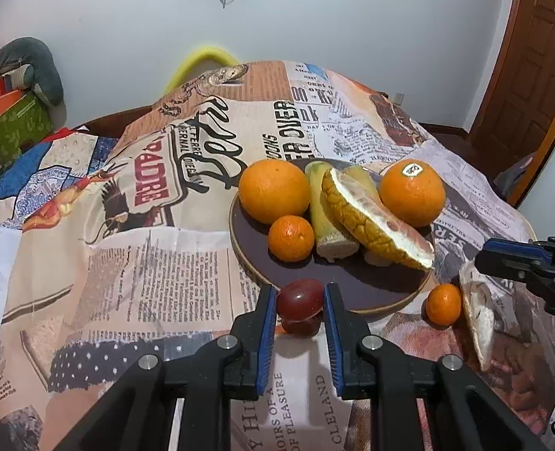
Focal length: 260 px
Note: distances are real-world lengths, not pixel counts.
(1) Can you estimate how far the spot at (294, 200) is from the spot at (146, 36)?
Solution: The estimated distance from the spot at (294, 200) to the spot at (146, 36) is 1388 mm.
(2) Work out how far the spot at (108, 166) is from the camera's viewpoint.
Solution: The spot at (108, 166) lies at roughly 315 mm from the camera.
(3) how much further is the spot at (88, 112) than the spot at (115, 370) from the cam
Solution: In this image, the spot at (88, 112) is behind the spot at (115, 370) by roughly 1005 mm.
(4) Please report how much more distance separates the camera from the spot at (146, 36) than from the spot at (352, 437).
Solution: The spot at (146, 36) is more remote from the camera than the spot at (352, 437) by 844 mm.
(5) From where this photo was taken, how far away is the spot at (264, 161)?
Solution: The estimated depth of the spot at (264, 161) from the camera is 230 mm.
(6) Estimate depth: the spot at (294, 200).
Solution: In this image, the depth of the spot at (294, 200) is roughly 218 mm.
